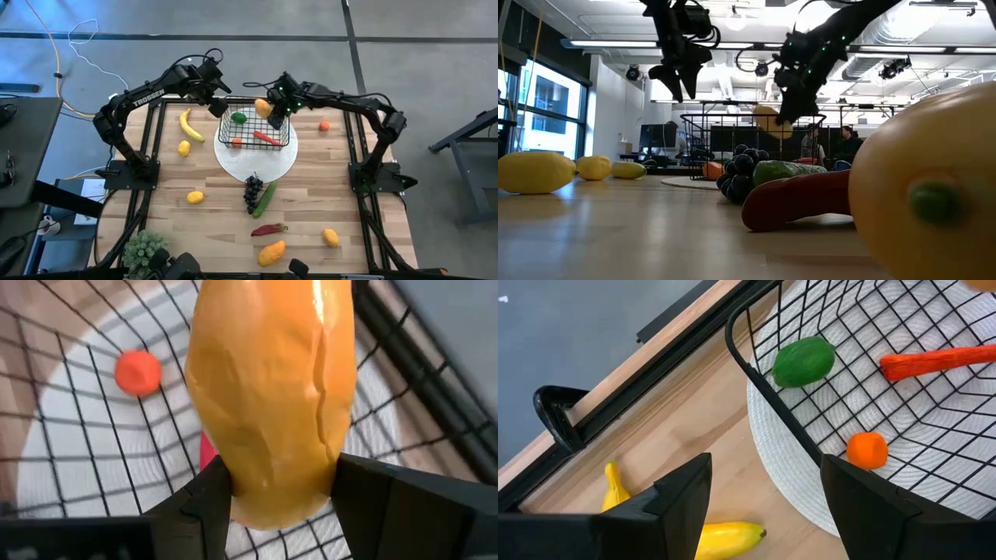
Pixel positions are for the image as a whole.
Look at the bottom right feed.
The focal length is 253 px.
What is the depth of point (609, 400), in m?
0.282
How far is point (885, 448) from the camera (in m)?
0.263
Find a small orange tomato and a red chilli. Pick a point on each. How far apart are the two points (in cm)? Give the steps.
Small orange tomato: pixel (866, 448), depth ≈ 26.1 cm
Red chilli: pixel (937, 362), depth ≈ 25.8 cm
Gap across the image ≈ 11.6 cm
Depth gap = 26.1 - 25.8 = 0.3 cm
Distance = √(gap across the image² + depth gap²) = √(11.6² + 0.3²) = 11.6 cm
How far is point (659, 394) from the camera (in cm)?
29.4
